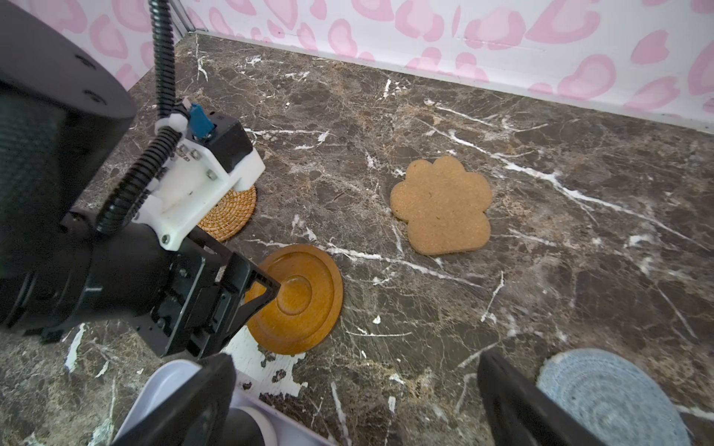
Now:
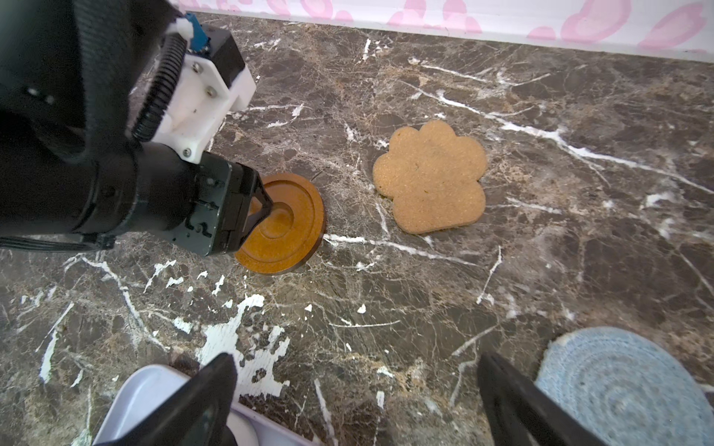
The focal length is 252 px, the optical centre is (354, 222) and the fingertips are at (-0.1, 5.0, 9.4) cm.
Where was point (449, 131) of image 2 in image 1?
[459, 166]
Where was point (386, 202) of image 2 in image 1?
[401, 224]
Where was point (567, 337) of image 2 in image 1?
[560, 356]
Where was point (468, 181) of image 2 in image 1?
[475, 211]
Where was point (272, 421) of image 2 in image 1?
[291, 418]
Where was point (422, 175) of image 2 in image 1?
[435, 203]
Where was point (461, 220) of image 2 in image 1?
[469, 245]
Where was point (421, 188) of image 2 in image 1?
[433, 215]
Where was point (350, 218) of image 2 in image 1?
[368, 236]
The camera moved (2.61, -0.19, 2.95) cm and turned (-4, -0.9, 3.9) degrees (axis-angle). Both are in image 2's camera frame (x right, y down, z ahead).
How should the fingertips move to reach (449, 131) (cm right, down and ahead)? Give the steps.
Same point in image 1: (459, 166)
Lens distortion: small
Without the rotation = (459, 166) rotated by (4, 0.9, -3.9) degrees = (461, 139)
Shift in x = 461 - 449 = 12 px
Pixels from centre = 461 - 354 = 107 px
Depth = (focal length · move right - pixels from centre · move ahead) / shift = (252 · 2.61 - 107 · 2.95) / 12 = (657.72 - 315.65) / 12 = 342.07 / 12 = 28.5 cm
Right of the camera ≈ 10.8 cm
Down from the camera ≈ -9.7 cm
From the fingertips = (right, down, depth) - fingertips = (10.8, -9.7, 28.5) - (-0.1, 5.0, 9.4) = (10.9, -14.7, 19.1) cm
Between the fingers? no
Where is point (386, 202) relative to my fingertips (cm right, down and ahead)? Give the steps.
Same point in image 1: (401, 224)
Lens distortion: small
Without the rotation = (401, 224) rotated by (4, 0.9, -3.9) degrees = (405, 203)
Shift in x = 405 - 386 = 19 px
Pixels from centre = 405 - 354 = 51 px
Depth = (focal length · move right - pixels from centre · move ahead) / shift = (252 · 2.61 - 51 · 2.95) / 19 = (657.72 - 150.45) / 19 = 507.27 / 19 = 26.7 cm
Right of the camera = (x - centre x) · depth / focal length = (386 - 354) · 26.7 / 252 = 3.4 cm
Down from the camera = (y - centre y) · depth / focal length = (202 - 222) · 26.7 / 252 = -2.1 cm
From the fingertips = (right, down, depth) - fingertips = (3.4, -2.1, 26.7) - (-0.1, 5.0, 9.4) = (3.5, -7.1, 17.3) cm
Between the fingers? no
